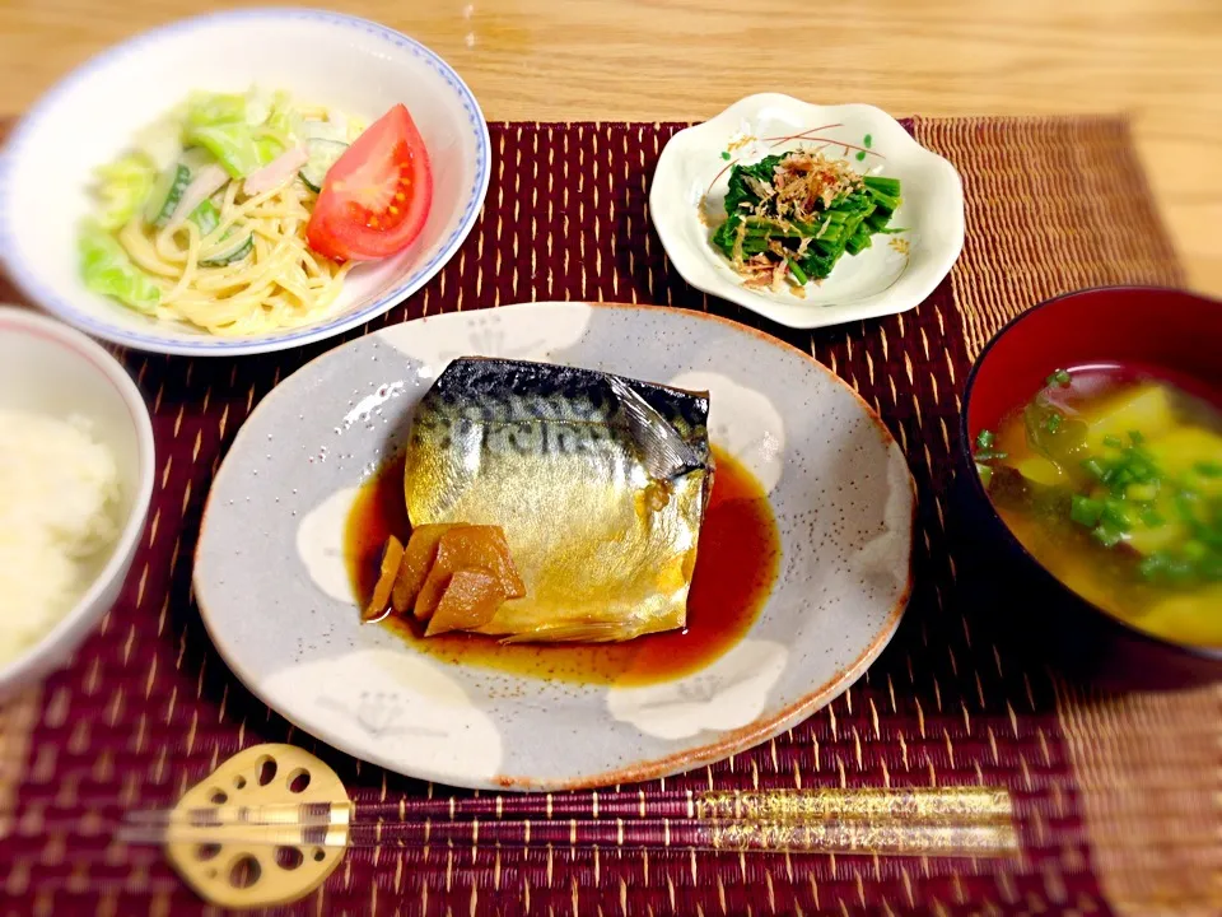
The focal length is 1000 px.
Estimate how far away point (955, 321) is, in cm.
34.6
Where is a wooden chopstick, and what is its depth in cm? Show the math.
Pixel: (609, 838)
Endpoints: (119, 838), (1016, 838)
Size in pixels = 1016 - 119 = 897 px
Physical size ≈ 22.4 cm
Distance from the camera = focal length * physical size / size in pixels = 1000 * 22.4 / 897 = 25.0 cm
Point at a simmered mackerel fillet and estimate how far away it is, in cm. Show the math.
Pixel: (569, 490)
Endpoints: (432, 389), (689, 585)
Size in pixels = sqrt((689 - 432)^2 + (585 - 389)^2) = 323 px
Physical size ≈ 9.6 cm
Distance from the camera = focal length * physical size / size in pixels = 1000 * 9.6 / 323 = 29.7 cm
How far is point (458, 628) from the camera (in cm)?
28.0
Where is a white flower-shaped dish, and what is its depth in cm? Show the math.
Pixel: (835, 136)
Endpoints: (654, 177), (962, 236)
Size in pixels = sqrt((962 - 654)^2 + (236 - 177)^2) = 314 px
Physical size ≈ 11.5 cm
Distance from the camera = focal length * physical size / size in pixels = 1000 * 11.5 / 314 = 36.6 cm
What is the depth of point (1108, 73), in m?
0.406
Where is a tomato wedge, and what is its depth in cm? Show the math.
Pixel: (374, 194)
Endpoints: (336, 260), (414, 122)
Size in pixels = sqrt((414 - 336)^2 + (260 - 122)^2) = 159 px
Physical size ≈ 5.5 cm
Distance from the camera = focal length * physical size / size in pixels = 1000 * 5.5 / 159 = 34.6 cm
